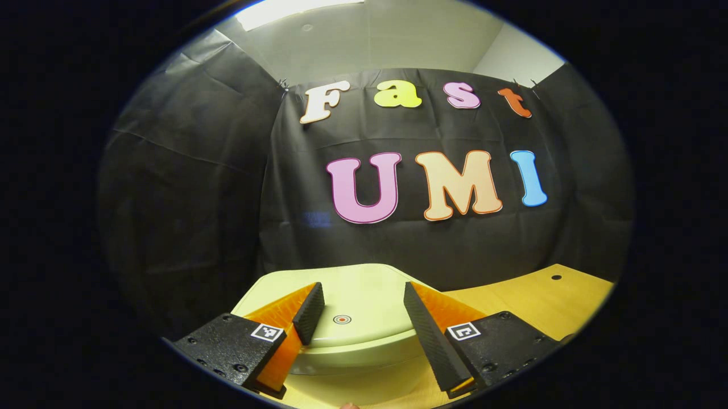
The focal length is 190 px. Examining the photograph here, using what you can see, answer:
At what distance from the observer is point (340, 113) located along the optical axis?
2.329 ft

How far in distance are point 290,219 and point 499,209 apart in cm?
85.3

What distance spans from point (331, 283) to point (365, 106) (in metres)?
0.793

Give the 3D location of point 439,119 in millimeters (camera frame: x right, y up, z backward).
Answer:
(326, 428, -646)

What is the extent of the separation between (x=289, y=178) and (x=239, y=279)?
524 mm

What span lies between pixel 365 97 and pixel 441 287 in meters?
0.986

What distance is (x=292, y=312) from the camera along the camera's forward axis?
0.310 ft

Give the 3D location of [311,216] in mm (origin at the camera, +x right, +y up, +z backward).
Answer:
(-209, -44, -702)

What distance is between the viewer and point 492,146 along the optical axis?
57.9cm

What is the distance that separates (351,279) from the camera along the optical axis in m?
0.206

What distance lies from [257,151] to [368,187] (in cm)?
52.2

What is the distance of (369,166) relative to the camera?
658 mm

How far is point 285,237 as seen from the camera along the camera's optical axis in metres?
0.710

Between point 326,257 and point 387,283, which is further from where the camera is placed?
point 326,257

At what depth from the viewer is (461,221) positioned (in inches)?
23.26

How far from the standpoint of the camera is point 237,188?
1.809 feet

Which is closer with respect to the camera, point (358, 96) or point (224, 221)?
point (224, 221)

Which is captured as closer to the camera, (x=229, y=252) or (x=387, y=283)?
(x=387, y=283)

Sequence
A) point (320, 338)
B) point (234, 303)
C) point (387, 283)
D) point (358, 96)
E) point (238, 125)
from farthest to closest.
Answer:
point (358, 96)
point (238, 125)
point (234, 303)
point (387, 283)
point (320, 338)

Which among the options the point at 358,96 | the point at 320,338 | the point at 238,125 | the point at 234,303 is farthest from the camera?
the point at 358,96

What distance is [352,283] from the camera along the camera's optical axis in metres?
0.195

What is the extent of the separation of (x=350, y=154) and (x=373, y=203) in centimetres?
23.9

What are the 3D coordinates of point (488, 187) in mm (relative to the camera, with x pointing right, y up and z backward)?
(481, 83, -575)
